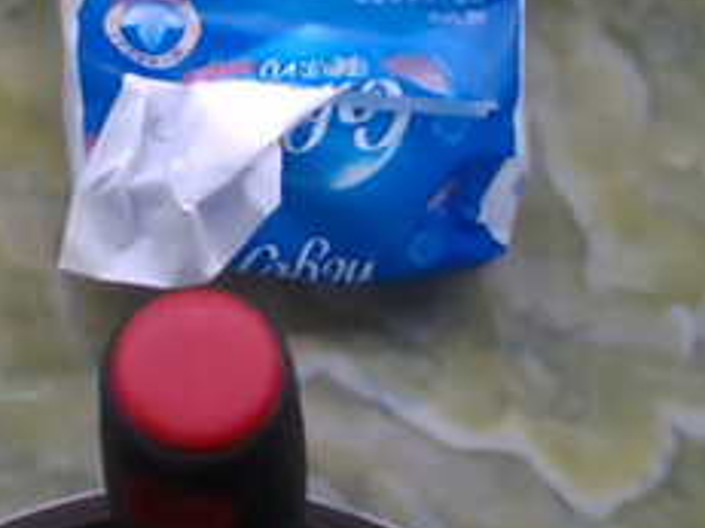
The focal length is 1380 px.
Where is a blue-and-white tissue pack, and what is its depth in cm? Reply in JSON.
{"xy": [288, 71], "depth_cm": 42.6}
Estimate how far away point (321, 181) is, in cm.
42.3
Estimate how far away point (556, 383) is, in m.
0.47
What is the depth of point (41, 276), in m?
0.46
